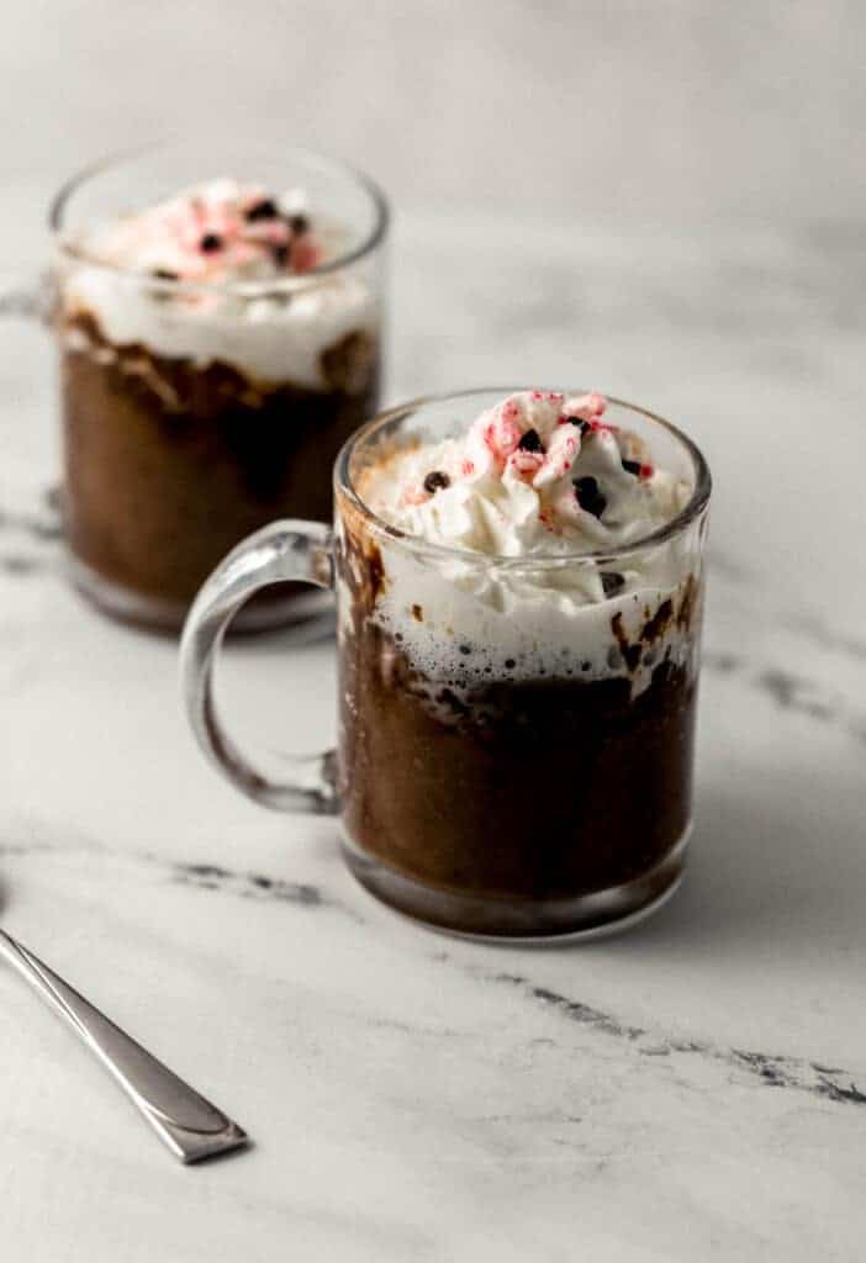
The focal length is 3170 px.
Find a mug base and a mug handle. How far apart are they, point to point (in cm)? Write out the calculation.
Mug base: at (523, 912), depth ≈ 70.6 cm
Mug handle: at (206, 643), depth ≈ 72.8 cm
Offset across the image ≈ 9.4 cm
Depth offset = 72.8 - 70.6 = 2.2 cm
Distance = sqrt(offset across the image^2 + depth offset^2) = sqrt(9.4^2 + 2.2^2) = 9.7 cm
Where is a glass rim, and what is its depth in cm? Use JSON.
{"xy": [527, 561], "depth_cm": 66.4}
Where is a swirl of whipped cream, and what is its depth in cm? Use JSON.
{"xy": [516, 542], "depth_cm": 67.4}
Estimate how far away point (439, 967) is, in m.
0.707
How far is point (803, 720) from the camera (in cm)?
80.2
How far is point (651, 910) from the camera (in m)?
0.723
